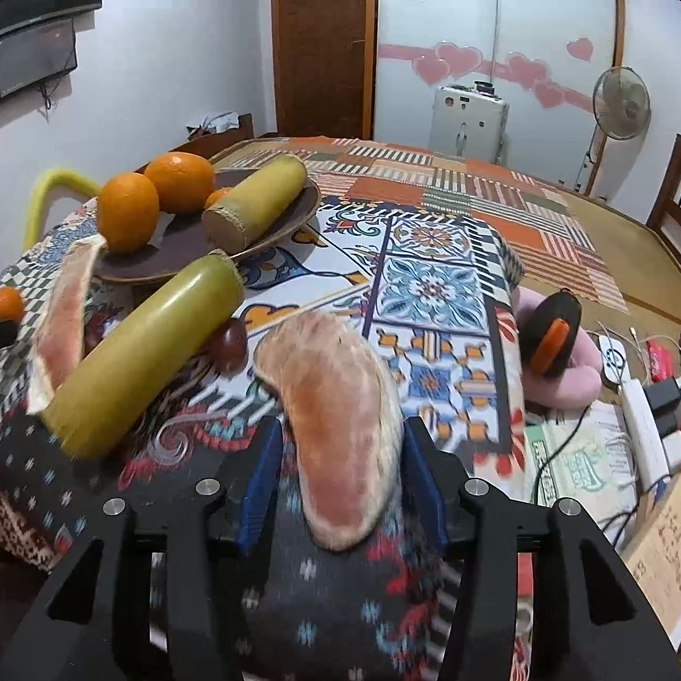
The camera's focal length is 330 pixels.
which nearer the grape at (231, 343) or the pink cushion at (569, 377):
The grape.
the pink pomelo wedge at (338, 414) width:
4.0 cm.
